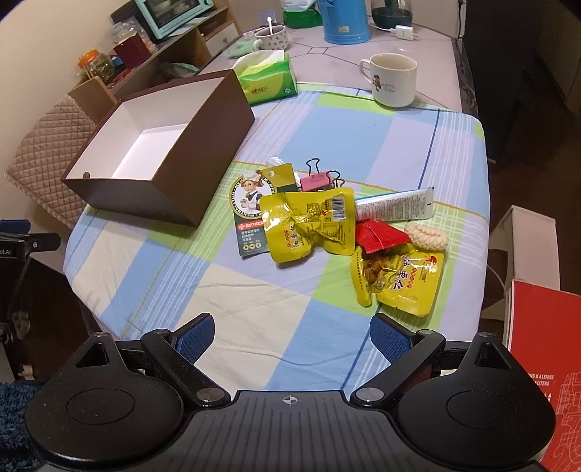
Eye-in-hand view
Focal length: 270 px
Input: Of the spot at pixel [324, 419] and the spot at pixel [513, 211], which one is farther from the camera?
Output: The spot at pixel [513, 211]
Input: how far the spot at pixel [513, 211] from the spot at pixel [151, 320]
Give it in mm. No need to be exact.
Output: About 1048 mm
Input: If I'm looking through this camera, how far away is the spot at pixel [185, 271], in mm? No need to be exact.
Output: About 360 mm
